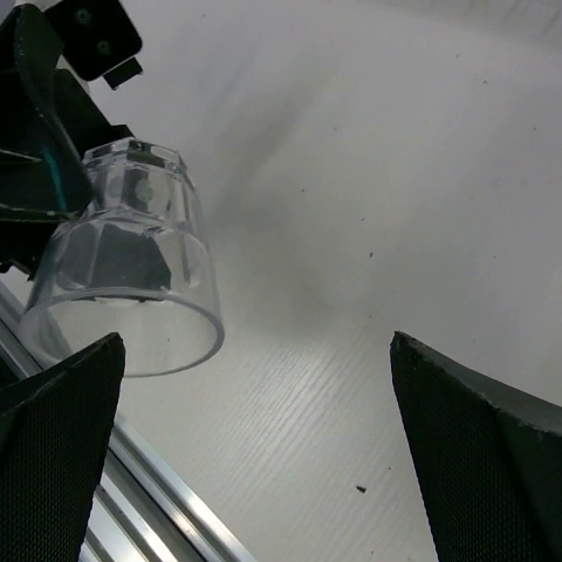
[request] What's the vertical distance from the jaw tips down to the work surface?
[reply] 16.2 centimetres
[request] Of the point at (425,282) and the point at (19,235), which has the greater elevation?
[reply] the point at (19,235)
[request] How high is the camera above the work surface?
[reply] 29.8 centimetres
